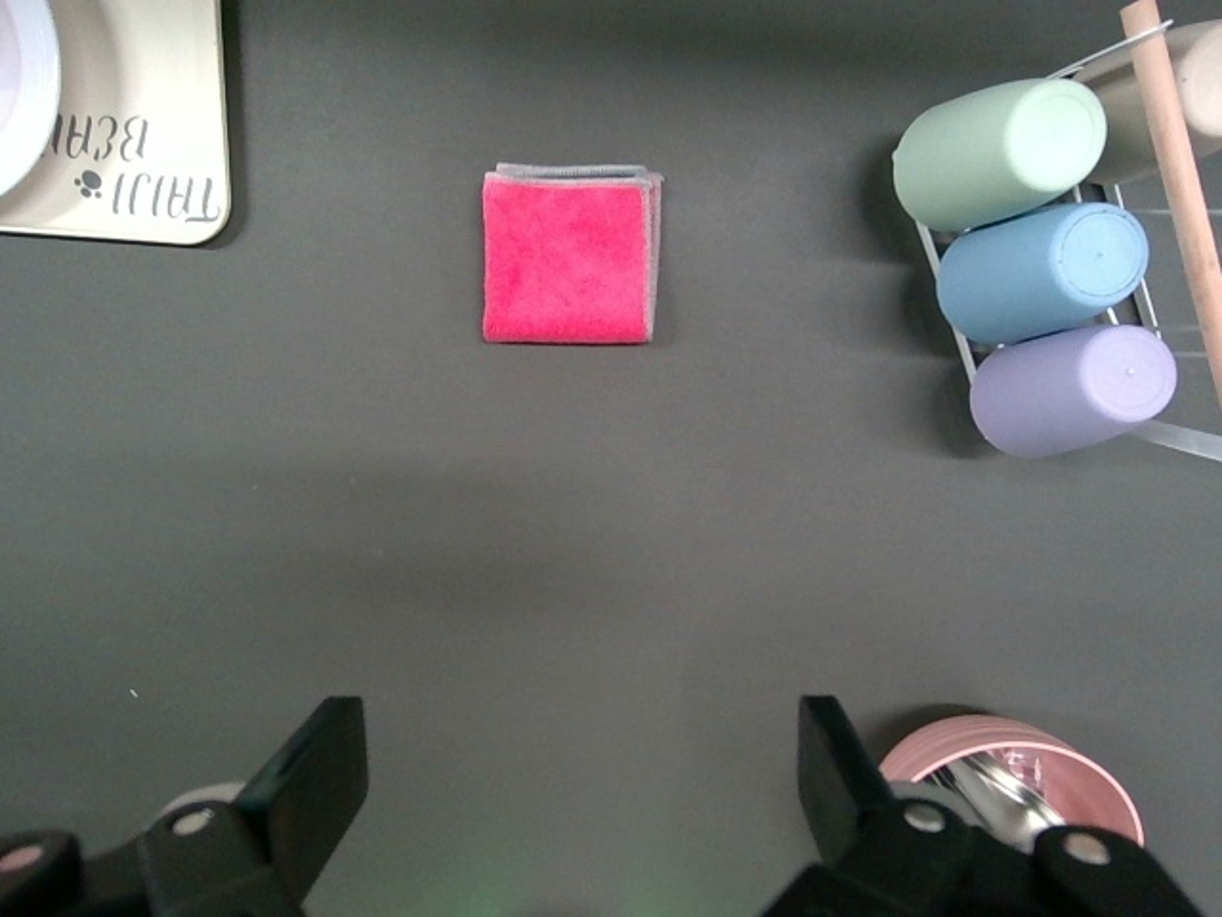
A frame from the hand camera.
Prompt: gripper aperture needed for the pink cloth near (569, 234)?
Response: 12.0 centimeters.

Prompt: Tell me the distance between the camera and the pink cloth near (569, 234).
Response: 51.2 centimeters.

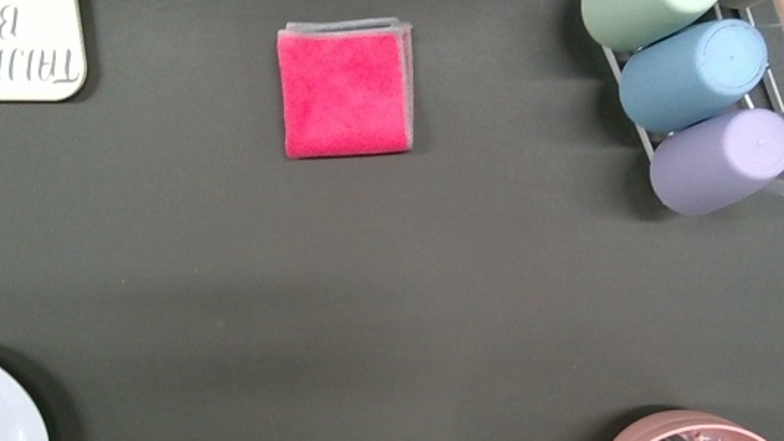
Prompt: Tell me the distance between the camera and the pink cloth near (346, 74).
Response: 52.5 centimeters.

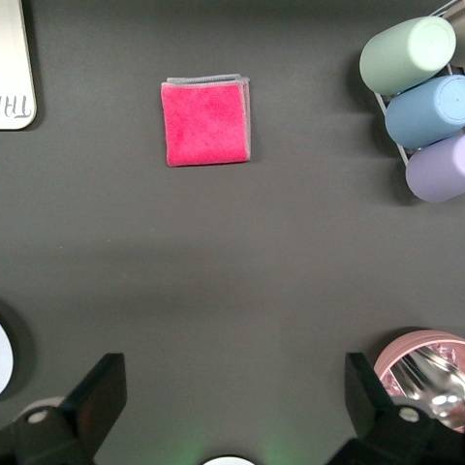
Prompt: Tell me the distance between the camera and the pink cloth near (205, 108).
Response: 52.7 centimeters.

